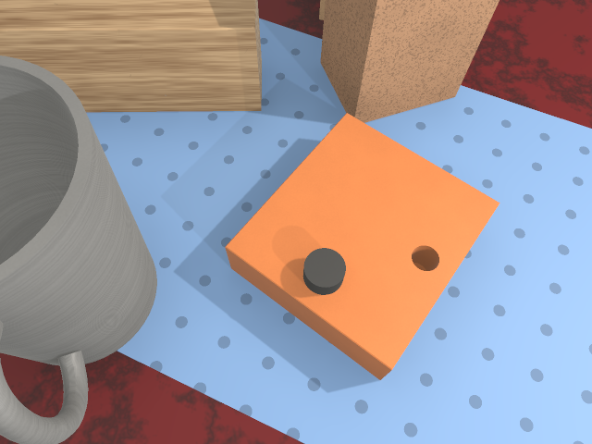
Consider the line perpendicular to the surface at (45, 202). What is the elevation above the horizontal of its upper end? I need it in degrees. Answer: 4
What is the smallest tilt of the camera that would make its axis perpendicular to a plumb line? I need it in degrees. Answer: 63
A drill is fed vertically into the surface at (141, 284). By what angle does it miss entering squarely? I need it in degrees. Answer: 86
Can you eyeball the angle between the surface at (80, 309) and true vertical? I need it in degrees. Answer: 4
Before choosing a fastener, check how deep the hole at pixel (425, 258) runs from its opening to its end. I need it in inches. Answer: 1
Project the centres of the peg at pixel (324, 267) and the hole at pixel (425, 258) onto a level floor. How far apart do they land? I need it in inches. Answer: 2
